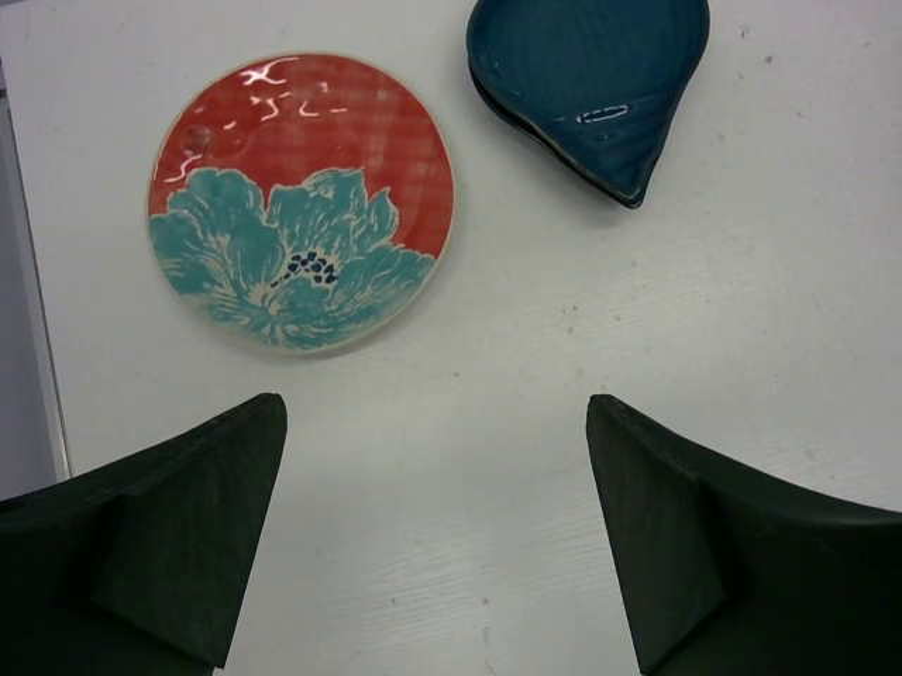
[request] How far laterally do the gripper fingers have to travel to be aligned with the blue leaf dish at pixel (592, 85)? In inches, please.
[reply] 3.8 right
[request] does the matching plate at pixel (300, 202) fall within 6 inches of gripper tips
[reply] No
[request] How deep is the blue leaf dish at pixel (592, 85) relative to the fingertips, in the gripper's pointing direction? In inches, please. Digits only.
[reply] 11.1
